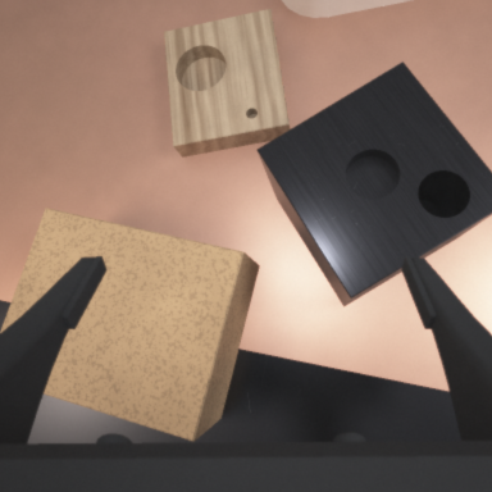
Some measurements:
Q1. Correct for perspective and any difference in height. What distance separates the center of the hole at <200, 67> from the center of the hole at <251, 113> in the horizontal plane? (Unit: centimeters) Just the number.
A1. 5

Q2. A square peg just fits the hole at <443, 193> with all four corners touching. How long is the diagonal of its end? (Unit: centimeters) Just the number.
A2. 2

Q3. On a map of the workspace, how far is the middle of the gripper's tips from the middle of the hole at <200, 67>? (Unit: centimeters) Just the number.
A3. 15

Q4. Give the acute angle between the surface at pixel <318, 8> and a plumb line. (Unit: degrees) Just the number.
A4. 0

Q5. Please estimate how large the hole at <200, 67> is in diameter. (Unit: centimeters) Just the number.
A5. 3

